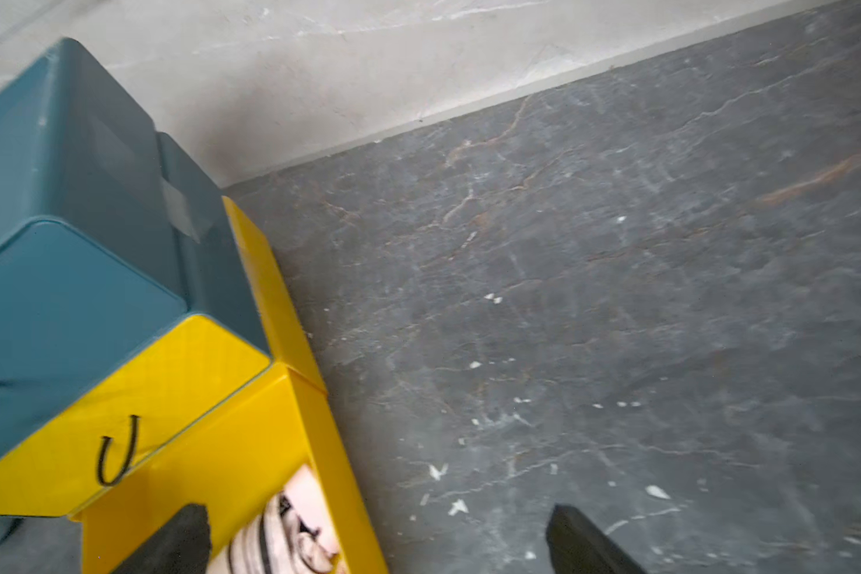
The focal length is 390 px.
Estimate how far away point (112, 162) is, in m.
0.210
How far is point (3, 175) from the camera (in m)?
0.179
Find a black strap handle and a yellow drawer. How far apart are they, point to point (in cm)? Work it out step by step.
Black strap handle: pixel (134, 420), depth ≈ 23.5 cm
Yellow drawer: pixel (196, 364), depth ≈ 23.0 cm
Gap in the image plane ≈ 5.1 cm
Depth gap = 23.5 - 23.0 = 0.5 cm
Distance = sqrt(gap in the image plane^2 + depth gap^2) = sqrt(5.1^2 + 0.5^2) = 5.1 cm
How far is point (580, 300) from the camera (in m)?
0.283
